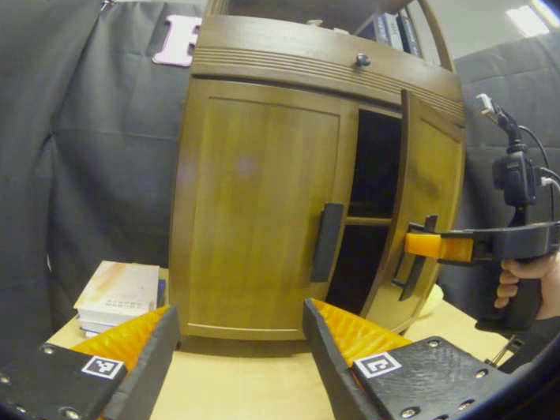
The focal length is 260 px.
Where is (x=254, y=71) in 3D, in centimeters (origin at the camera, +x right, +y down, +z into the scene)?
(-2.6, -19.8, 27.5)

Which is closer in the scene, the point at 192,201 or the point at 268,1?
the point at 192,201

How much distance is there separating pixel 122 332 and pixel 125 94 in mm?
1119

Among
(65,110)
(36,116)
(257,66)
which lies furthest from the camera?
(65,110)

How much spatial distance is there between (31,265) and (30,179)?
0.388 m

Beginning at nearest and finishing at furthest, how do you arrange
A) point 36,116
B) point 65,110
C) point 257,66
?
1. point 257,66
2. point 36,116
3. point 65,110

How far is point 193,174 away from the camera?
11.41 inches

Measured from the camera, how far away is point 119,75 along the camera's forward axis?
2.614 feet

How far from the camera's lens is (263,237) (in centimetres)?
32.8

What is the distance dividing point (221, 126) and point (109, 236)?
3.108 feet

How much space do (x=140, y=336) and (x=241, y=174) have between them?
0.241 metres

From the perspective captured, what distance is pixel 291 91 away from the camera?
29.0 cm

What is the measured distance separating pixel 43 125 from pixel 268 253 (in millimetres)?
1021

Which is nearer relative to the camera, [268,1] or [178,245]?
[178,245]

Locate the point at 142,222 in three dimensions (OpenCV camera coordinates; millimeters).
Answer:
(-565, 70, 938)

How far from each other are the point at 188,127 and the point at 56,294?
1194 mm

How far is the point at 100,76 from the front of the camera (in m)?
0.760

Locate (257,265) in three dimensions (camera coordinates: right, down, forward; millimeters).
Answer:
(-28, 86, 336)

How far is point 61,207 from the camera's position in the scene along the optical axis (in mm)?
782

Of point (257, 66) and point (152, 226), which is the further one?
point (152, 226)

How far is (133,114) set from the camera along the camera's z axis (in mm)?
845

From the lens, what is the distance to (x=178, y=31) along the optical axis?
84.4 cm

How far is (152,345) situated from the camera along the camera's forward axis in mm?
92
